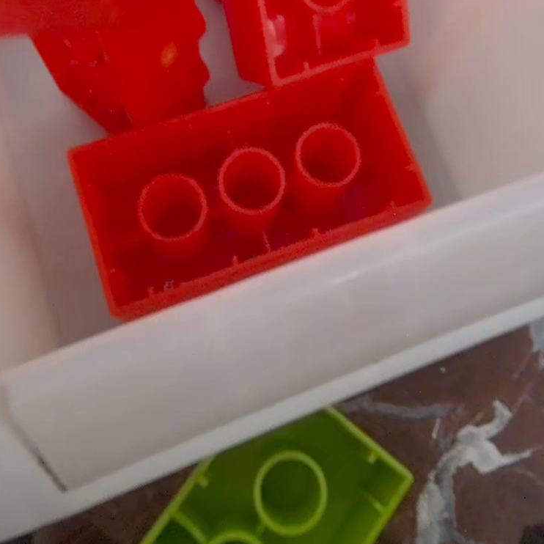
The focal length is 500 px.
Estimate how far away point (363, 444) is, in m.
0.093
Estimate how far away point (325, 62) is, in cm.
9.5
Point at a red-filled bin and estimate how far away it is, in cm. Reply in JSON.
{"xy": [229, 189], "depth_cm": 9.8}
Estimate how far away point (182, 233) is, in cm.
10.2
